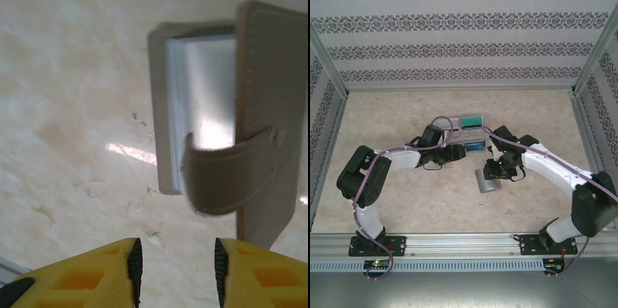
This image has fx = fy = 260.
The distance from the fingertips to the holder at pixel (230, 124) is 8.9 centimeters.
